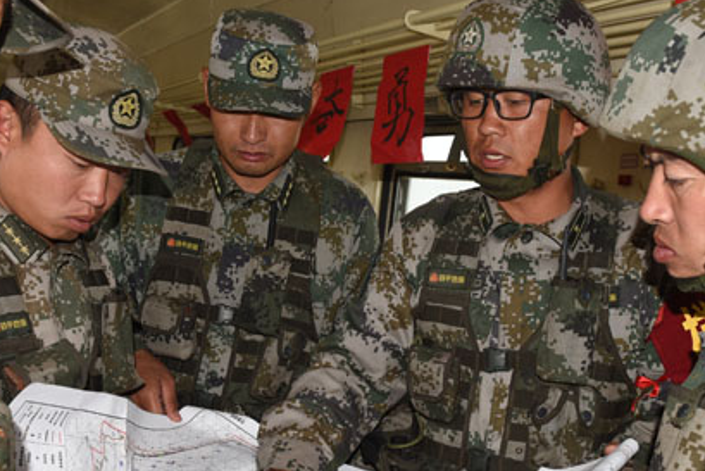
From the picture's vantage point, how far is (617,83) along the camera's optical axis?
1294 mm

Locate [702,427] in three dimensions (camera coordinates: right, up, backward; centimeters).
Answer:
(52, -29, -113)

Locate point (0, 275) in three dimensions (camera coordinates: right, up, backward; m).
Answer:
(-0.73, -0.08, -1.55)

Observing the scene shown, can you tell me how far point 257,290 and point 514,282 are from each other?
87 centimetres

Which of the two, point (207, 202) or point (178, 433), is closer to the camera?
point (178, 433)

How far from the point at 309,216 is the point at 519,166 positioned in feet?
2.70

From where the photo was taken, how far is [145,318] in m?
2.42

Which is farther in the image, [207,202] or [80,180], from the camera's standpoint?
[207,202]

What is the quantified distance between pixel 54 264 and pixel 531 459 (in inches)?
46.9

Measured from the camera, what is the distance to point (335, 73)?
3480mm

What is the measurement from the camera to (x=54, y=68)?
1.72m

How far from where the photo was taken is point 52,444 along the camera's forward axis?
4.33 ft

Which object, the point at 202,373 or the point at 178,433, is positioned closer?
the point at 178,433

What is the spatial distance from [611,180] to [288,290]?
1168 millimetres

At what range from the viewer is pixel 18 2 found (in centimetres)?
113

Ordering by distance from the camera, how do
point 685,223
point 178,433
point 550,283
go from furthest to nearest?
point 550,283, point 178,433, point 685,223

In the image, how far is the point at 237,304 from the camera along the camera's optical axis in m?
2.41

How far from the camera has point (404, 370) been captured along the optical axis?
1924 millimetres

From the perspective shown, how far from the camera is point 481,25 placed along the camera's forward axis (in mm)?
1961

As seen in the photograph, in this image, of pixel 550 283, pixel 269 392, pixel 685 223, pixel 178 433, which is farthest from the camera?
pixel 269 392

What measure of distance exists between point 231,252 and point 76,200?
0.81 m

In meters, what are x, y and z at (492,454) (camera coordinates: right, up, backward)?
(0.33, -0.53, -1.79)

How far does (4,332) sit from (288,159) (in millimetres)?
1260
